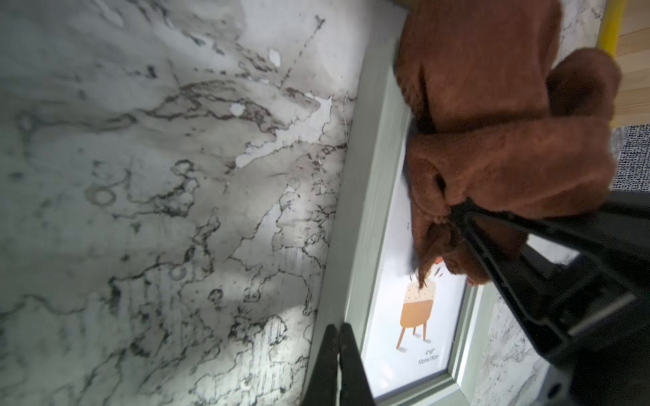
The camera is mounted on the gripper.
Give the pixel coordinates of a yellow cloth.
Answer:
I can't spot any yellow cloth.
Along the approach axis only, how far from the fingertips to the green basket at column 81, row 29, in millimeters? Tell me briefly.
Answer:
This image doesn't seem to have a green basket in it.
